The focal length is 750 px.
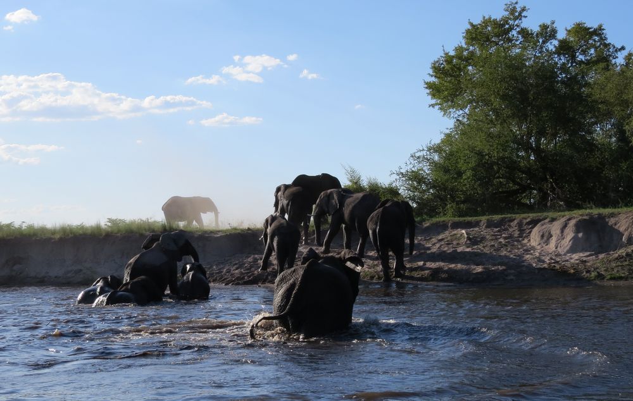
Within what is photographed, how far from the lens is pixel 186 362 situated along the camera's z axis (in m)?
8.59

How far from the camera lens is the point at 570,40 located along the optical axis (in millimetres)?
36844

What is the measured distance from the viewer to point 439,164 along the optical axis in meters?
26.3

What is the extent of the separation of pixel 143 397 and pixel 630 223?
15.0 metres

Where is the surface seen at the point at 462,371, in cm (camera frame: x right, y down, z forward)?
(151, 177, 782)

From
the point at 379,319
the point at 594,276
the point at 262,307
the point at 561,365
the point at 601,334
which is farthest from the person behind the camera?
the point at 594,276

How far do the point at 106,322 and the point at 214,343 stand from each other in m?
3.00

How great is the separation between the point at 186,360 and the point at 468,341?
3552 millimetres

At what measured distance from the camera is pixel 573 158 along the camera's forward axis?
81.3 ft

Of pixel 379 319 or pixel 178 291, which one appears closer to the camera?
pixel 379 319

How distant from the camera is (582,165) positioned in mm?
24844

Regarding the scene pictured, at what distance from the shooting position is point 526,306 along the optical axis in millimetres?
12984

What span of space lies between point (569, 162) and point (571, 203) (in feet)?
4.53

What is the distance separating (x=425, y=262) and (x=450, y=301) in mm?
5205

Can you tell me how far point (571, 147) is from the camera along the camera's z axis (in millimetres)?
24828

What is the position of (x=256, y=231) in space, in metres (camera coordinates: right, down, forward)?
(-1.95, 1.00, 24.67)

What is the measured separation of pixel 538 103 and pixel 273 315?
1793cm

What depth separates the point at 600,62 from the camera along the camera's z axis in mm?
36281

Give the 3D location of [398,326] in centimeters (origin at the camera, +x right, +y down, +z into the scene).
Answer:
(118, 181, 1084)

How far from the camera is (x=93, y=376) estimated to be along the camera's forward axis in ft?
26.1

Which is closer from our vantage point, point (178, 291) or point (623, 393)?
point (623, 393)

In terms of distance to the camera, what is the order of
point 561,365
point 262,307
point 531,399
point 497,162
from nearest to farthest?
point 531,399 → point 561,365 → point 262,307 → point 497,162

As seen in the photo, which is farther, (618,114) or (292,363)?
(618,114)
